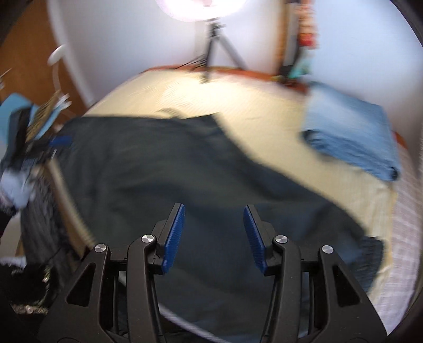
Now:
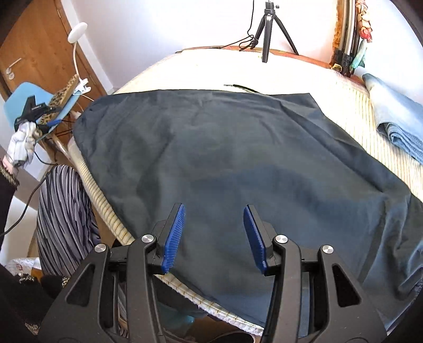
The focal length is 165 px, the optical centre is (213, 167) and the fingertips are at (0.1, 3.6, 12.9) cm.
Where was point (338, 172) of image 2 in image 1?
[220, 182]
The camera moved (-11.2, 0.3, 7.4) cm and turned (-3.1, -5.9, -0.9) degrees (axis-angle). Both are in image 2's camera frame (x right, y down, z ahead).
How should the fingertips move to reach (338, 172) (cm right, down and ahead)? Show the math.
Match in image 1: (220, 182)
Lens distortion: too large to triangulate
Depth by eye ≈ 15.2 cm
Right of the camera ≈ 14.5 cm
Down from the camera ≈ 0.6 cm
Offset = (right, down, depth) - fingertips = (14.5, 0.6, 15.2) - (0.1, 3.6, 12.9) = (14.4, -3.0, 2.3) cm
Is that point where the fingertips would close? no
